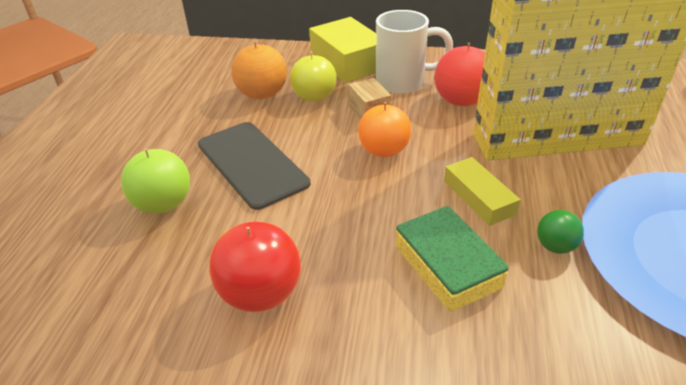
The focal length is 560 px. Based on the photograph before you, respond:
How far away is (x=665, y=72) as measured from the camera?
61.6 cm

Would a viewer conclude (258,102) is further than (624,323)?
Yes

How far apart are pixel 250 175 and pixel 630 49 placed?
43.4cm

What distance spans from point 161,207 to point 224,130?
169mm

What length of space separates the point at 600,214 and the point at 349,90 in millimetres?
347

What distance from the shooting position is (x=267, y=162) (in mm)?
664

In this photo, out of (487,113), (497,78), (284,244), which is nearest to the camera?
(284,244)

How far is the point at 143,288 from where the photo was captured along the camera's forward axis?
53.2cm

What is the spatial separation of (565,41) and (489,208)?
0.189 m

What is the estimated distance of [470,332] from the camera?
19.03 inches

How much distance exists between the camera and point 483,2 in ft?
3.722

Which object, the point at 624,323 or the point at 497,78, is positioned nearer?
the point at 624,323

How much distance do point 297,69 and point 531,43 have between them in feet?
1.013

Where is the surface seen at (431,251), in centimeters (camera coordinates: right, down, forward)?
(8.2, 5.5, 51.6)

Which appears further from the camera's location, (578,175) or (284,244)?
(578,175)

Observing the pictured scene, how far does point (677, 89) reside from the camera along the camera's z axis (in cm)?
77.8

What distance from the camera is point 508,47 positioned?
0.572m

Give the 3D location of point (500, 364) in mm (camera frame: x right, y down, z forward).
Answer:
(129, 142, 458)

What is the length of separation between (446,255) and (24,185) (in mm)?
498

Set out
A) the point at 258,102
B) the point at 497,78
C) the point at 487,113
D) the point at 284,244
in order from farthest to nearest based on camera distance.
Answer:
the point at 258,102 > the point at 487,113 > the point at 497,78 > the point at 284,244

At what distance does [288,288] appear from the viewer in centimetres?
48.0

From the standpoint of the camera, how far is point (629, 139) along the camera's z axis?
2.205 ft

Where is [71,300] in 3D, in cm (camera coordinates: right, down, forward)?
(-25.6, 10.2, 52.2)
